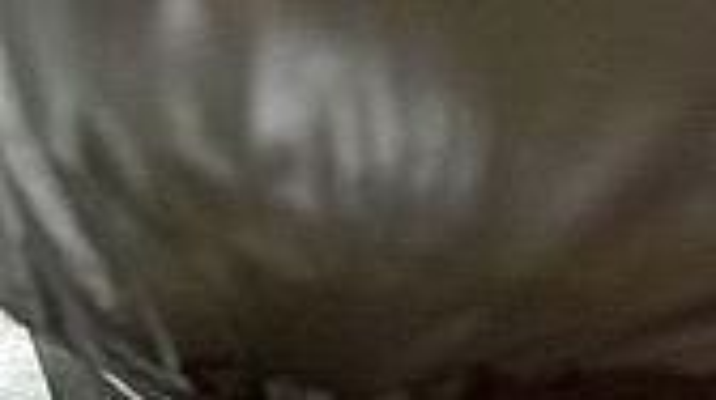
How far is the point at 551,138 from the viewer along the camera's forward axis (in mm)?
64

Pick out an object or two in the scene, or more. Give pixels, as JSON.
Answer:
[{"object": "bag", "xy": [351, 180]}]

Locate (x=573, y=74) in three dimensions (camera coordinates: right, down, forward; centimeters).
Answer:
(3.4, -2.0, 6.1)

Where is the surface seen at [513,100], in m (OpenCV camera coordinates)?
(0.025, -0.016, 0.061)

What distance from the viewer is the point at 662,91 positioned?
6.1cm

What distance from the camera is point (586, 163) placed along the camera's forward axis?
66 mm

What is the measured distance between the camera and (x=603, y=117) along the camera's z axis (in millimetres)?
63

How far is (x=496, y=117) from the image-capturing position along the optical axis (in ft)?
0.20

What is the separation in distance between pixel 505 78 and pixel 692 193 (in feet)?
0.13

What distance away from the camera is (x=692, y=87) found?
6.0cm

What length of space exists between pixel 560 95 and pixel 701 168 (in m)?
0.03

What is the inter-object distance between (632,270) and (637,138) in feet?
0.08

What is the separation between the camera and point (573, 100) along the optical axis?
0.06 metres

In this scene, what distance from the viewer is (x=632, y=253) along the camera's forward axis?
70mm
